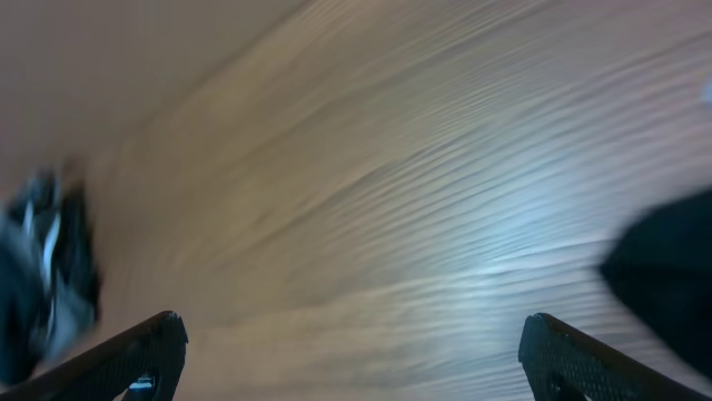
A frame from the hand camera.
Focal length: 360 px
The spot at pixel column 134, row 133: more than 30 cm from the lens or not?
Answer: Yes.
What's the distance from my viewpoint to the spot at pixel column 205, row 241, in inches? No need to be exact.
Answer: 19
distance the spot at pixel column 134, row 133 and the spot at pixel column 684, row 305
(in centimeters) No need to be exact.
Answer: 75
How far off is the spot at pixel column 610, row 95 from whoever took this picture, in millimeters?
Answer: 284
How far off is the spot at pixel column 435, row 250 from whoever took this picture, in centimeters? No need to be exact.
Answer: 33
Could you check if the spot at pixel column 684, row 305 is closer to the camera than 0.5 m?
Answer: Yes.
